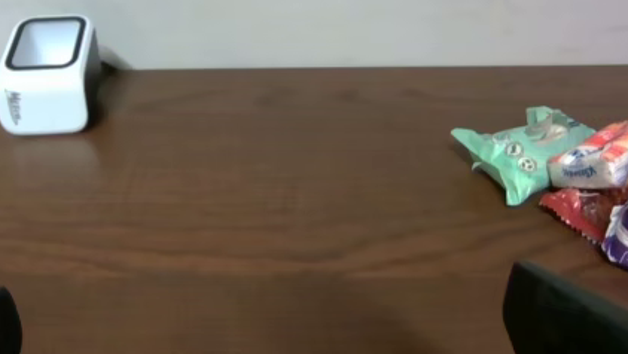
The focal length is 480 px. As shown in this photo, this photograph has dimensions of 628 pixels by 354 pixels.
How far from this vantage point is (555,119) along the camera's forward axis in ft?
1.469

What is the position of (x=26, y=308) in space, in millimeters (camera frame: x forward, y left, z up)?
(287, 181, -84)

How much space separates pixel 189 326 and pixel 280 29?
386mm

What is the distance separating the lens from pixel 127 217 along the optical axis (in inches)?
14.26

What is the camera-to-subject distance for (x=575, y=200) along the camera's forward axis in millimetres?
385

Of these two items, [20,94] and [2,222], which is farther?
[20,94]

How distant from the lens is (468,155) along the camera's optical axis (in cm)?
46.2

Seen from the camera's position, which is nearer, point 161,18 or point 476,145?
point 476,145

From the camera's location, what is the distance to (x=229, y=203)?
38.4 centimetres

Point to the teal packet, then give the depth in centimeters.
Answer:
[523,147], 40.7 centimeters

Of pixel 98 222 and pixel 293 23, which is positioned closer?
pixel 98 222

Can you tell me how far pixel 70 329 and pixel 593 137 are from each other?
0.395 m

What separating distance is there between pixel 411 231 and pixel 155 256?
0.612ft

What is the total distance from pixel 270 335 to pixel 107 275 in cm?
11.8

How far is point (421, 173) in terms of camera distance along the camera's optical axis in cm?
43.6

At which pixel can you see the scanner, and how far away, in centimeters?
(46, 73), 41.0 centimeters

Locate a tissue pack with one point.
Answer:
(619, 147)

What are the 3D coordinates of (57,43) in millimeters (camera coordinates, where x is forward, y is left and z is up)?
(441, 254, 132)

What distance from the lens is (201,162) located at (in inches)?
16.90

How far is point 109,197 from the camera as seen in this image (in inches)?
14.99
